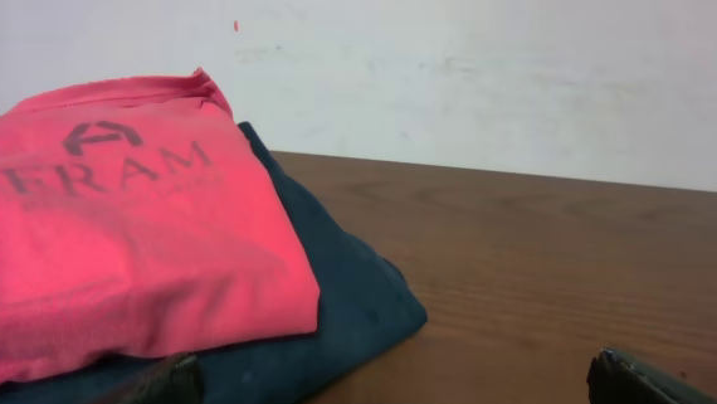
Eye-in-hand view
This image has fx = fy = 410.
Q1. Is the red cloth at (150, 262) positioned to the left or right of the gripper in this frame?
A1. left

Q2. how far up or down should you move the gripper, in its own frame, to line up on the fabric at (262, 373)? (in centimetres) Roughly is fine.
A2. down 10

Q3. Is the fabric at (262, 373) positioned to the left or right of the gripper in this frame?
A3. left

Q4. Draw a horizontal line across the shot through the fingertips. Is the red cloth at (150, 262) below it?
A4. Nope.

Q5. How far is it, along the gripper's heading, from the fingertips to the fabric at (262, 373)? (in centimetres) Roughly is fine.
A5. 9

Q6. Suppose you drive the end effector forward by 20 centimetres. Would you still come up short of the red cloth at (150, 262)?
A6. Nope.

